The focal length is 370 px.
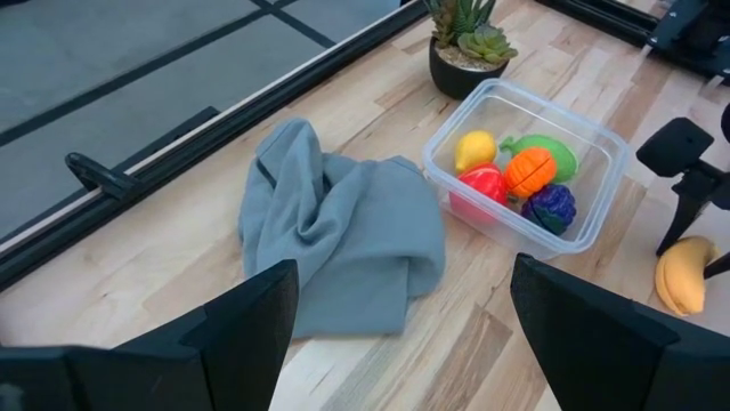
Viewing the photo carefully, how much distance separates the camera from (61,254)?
33.6cm

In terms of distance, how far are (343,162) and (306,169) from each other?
75mm

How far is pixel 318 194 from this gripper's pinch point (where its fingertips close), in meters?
0.21

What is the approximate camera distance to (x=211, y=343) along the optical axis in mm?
61

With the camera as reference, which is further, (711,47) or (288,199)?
(711,47)

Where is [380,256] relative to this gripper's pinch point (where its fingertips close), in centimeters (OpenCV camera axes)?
(0.0, 2.0, 19.9)

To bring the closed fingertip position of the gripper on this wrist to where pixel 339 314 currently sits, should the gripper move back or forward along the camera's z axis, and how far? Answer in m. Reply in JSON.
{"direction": "forward", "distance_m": 0.198}

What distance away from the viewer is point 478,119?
1.505 ft

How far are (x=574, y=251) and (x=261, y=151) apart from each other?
0.30m

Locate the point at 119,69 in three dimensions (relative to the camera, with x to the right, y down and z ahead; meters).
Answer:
(-1.148, -0.645, 1.683)

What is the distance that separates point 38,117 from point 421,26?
1699 millimetres

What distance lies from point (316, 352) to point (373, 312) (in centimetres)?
5.8

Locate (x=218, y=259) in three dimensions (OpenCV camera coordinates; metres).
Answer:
(-0.141, 0.047, 0.346)

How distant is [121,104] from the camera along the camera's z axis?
5.127 ft

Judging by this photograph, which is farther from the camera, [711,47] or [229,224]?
[711,47]

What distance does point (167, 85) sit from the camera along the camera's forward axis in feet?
5.41

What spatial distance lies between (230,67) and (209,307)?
191.3 cm

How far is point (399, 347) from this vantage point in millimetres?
317

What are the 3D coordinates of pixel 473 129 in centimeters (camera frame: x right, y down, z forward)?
(13.1, -9.9, 46.0)

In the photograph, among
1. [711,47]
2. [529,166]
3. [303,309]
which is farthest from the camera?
[711,47]

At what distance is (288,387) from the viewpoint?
0.962 ft

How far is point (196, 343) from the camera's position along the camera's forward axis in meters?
0.06

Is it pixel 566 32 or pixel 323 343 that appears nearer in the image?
pixel 323 343

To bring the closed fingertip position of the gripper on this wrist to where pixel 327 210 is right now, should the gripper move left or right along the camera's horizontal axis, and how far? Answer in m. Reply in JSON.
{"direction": "left", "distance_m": 0.043}

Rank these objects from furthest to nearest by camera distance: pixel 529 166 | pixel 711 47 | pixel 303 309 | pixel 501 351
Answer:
pixel 711 47
pixel 529 166
pixel 501 351
pixel 303 309

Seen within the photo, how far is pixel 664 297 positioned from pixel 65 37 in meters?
2.45

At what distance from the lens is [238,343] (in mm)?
70
